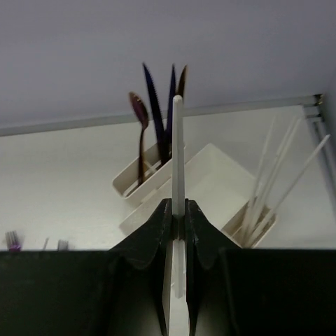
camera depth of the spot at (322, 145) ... 51.9 centimeters
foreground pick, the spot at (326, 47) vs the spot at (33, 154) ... the spot at (326, 47)
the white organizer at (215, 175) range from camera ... 52.2 centimeters
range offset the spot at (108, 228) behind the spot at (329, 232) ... 7.2 centimeters
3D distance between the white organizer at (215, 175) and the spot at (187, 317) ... 24.7 centimeters
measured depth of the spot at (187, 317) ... 42.7 centimeters
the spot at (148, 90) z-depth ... 38.1 centimeters
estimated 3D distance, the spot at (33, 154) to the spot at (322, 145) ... 61.5 centimeters
